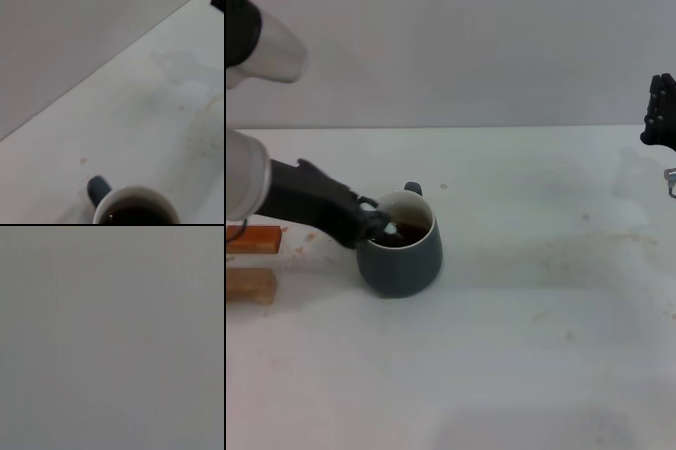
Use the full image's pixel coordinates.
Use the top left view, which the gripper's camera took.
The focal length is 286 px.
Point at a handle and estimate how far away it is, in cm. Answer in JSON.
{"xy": [97, 189], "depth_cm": 34.6}
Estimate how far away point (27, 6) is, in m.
0.346
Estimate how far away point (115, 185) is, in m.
0.379
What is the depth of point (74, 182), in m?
0.385
